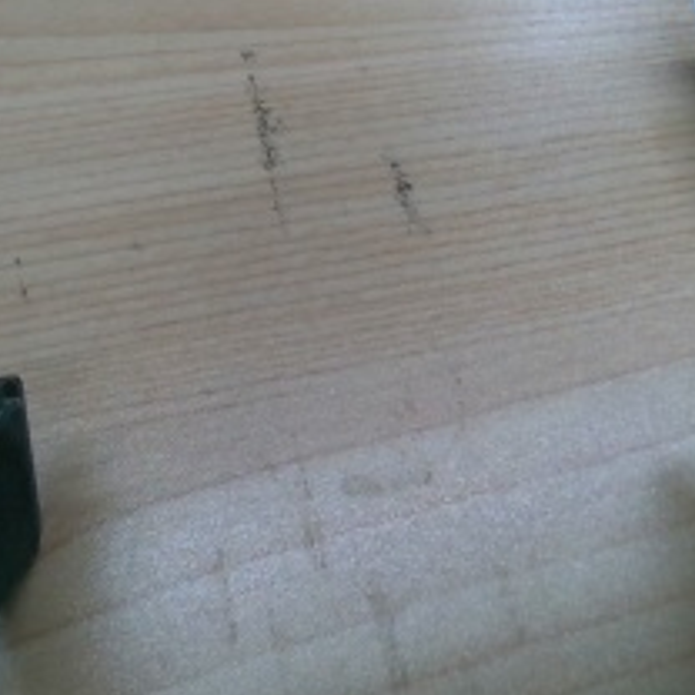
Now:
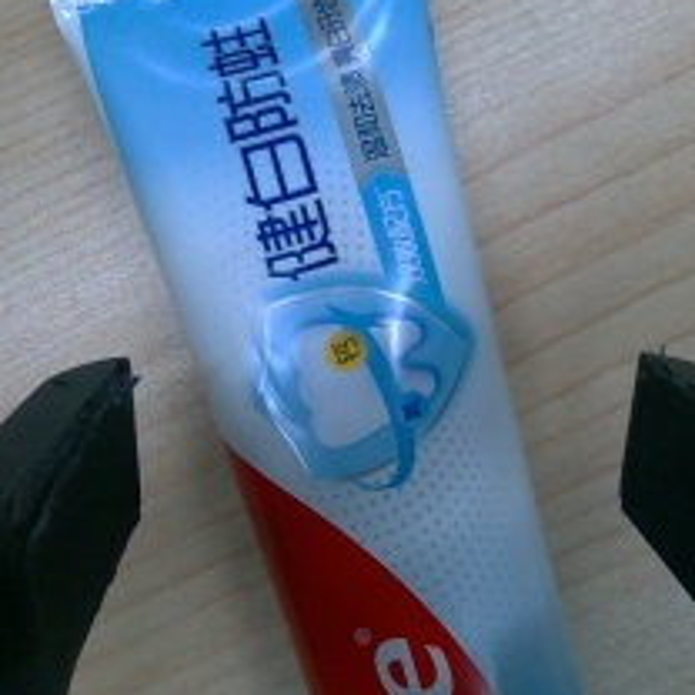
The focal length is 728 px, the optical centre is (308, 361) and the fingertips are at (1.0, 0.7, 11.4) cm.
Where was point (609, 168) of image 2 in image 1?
out of view
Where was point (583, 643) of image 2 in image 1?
out of view
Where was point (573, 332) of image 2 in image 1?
out of view
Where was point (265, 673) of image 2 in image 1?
out of view
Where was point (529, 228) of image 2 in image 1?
out of view
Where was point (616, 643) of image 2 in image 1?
out of view
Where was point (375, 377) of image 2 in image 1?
out of view
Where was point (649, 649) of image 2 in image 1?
out of view
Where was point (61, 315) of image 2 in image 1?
[646, 280]
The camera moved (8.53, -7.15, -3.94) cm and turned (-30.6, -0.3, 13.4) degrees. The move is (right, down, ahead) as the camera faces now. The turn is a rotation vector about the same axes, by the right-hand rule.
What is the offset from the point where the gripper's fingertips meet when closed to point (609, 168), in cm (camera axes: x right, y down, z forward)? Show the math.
Match in image 1: out of view, so can't triangulate
Depth by eye ≈ 12.0 cm
Right of the camera = (x - centre x) × depth / focal length = (609 - 308) × 12.0 / 728 = 5.0 cm
Down from the camera = (y - centre y) × depth / focal length = (168 - 361) × 12.0 / 728 = -3.2 cm
Offset = (right, down, depth) - fingertips = (5.0, -3.2, 12.0) - (1.0, 0.7, 11.4) = (4.0, -3.9, 0.6) cm
Between the fingers? no
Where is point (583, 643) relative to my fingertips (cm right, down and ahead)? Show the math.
Match in image 1: out of view, so can't triangulate
Depth by eye ≈ 12.7 cm
Right of the camera = (x - centre x) × depth / focal length = (583 - 308) × 12.7 / 728 = 4.8 cm
Down from the camera = (y - centre y) × depth / focal length = (643 - 361) × 12.7 / 728 = 4.9 cm
Offset = (right, down, depth) - fingertips = (4.8, 4.9, 12.7) - (1.0, 0.7, 11.4) = (3.8, 4.2, 1.3) cm
Between the fingers? no
